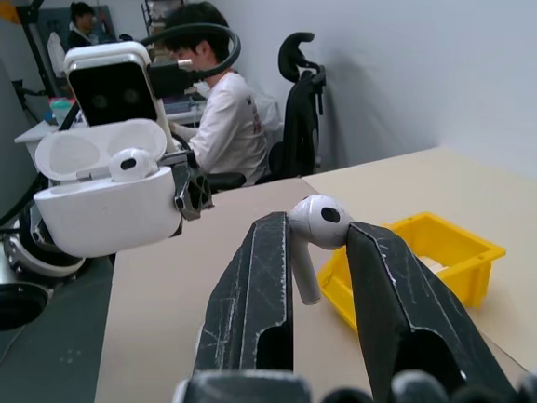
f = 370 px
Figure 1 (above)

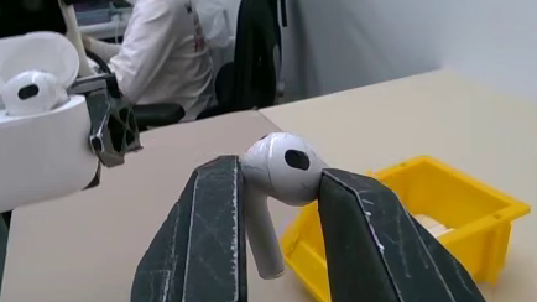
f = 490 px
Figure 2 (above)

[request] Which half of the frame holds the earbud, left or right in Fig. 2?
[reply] Left
